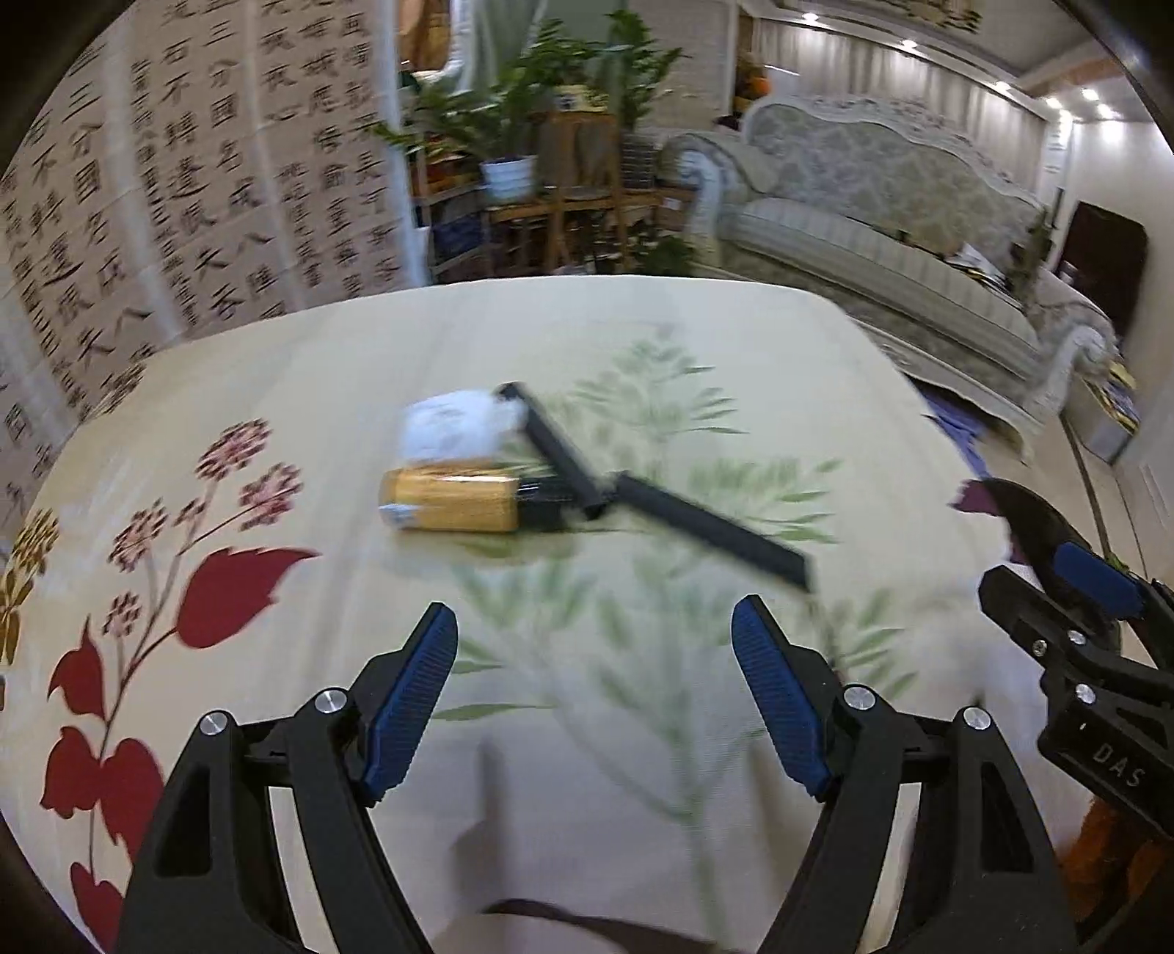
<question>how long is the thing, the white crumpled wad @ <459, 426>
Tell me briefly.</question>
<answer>Around 5.2 cm long.</answer>
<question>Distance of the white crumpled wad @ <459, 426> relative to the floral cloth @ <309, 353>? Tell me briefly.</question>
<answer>Close to 20.9 cm.</answer>
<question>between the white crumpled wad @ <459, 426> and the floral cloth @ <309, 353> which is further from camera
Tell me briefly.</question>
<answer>The floral cloth is further away.</answer>
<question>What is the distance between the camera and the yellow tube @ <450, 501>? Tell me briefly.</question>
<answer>15.8 cm, roughly.</answer>
